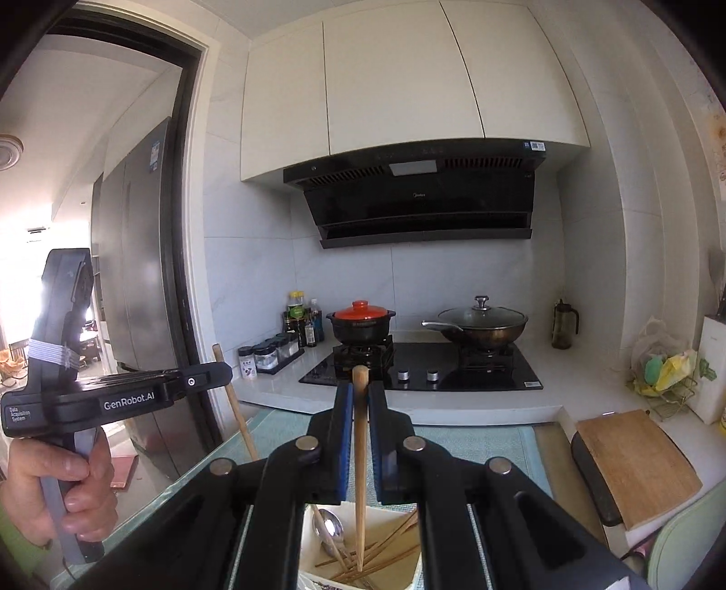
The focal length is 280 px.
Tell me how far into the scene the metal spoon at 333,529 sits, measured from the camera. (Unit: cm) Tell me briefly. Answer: About 29.5 centimetres.
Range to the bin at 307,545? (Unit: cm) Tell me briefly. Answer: 26.3 centimetres or so.
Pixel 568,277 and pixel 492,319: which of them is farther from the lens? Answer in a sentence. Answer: Pixel 568,277 lies farther out.
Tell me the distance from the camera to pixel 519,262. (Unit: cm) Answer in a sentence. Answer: I'd estimate 100.2 centimetres.
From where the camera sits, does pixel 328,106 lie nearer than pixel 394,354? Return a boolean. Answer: True
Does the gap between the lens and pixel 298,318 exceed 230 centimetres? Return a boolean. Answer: False
